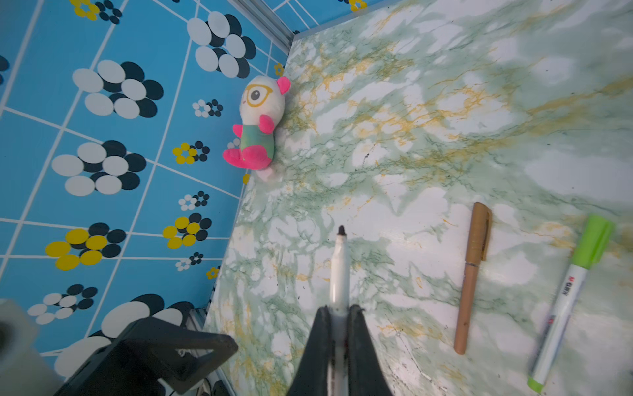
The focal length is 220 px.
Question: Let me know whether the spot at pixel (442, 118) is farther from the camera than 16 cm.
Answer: yes

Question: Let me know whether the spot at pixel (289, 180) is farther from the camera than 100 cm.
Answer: no

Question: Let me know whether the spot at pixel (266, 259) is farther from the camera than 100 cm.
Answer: no

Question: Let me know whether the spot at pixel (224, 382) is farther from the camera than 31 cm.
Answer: yes

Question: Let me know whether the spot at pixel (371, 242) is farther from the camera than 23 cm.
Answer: yes

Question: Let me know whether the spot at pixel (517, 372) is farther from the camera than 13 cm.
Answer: yes

